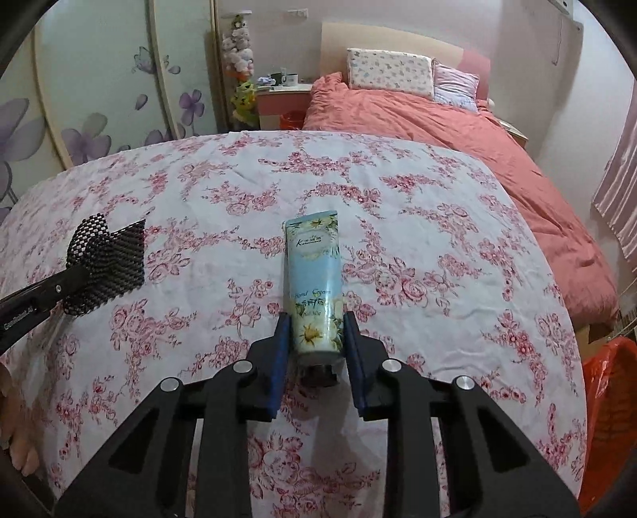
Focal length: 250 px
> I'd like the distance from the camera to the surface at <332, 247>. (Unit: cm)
around 13.6 cm
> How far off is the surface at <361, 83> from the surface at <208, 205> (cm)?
around 173.7 cm
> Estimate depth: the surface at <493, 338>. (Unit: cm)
around 12.3 cm
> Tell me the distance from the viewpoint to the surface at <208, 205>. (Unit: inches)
around 7.5 in
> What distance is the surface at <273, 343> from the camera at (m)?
around 0.089 m
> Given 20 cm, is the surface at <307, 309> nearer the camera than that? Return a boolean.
true
